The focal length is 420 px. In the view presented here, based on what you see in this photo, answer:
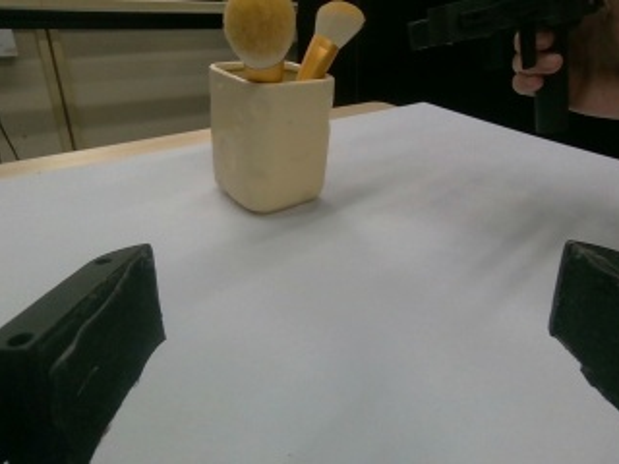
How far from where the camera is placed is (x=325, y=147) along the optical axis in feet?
1.166

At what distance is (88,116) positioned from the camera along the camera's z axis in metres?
1.415

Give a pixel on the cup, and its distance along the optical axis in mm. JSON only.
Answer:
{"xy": [273, 136], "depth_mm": 316}

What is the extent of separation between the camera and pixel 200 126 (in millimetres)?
1711

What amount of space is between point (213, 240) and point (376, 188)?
178mm

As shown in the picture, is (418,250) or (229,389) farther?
(418,250)

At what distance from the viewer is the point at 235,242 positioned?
0.318 meters

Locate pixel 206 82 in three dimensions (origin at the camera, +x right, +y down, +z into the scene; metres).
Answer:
(-0.404, -0.586, 1.644)

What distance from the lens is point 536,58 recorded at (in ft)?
0.975

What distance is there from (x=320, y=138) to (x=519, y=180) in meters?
0.256

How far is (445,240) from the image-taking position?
343 mm

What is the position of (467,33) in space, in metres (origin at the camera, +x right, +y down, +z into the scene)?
(0.104, -0.130, 0.274)

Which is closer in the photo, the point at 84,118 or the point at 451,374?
the point at 451,374

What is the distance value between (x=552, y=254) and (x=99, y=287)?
35.5 cm

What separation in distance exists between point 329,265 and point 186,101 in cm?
151.0

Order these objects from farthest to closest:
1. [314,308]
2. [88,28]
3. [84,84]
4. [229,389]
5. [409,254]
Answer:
[84,84], [88,28], [409,254], [314,308], [229,389]

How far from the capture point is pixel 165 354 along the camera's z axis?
0.726ft

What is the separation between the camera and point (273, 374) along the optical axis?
0.708 ft
